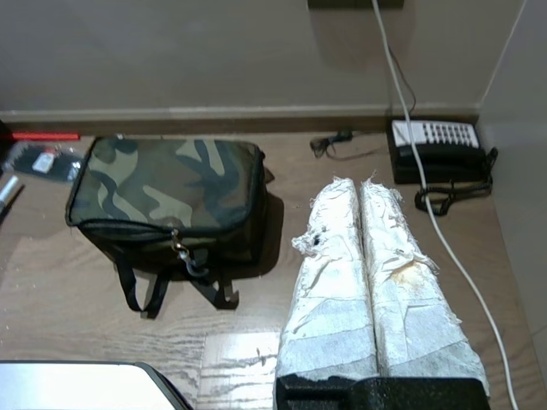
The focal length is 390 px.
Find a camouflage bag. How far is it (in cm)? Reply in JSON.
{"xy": [167, 202], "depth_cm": 65.8}
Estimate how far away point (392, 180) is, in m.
0.907
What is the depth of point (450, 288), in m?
0.775
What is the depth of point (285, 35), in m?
0.753
